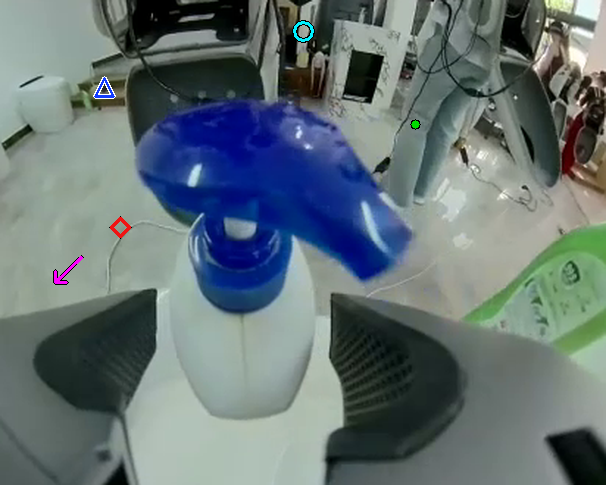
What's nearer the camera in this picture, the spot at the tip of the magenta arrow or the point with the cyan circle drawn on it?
spot at the tip of the magenta arrow
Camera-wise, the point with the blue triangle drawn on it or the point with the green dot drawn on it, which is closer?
point with the green dot drawn on it
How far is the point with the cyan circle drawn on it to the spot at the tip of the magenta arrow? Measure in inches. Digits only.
115.5
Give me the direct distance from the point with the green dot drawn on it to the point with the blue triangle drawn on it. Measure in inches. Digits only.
123.4
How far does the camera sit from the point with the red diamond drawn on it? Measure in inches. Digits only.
33.3
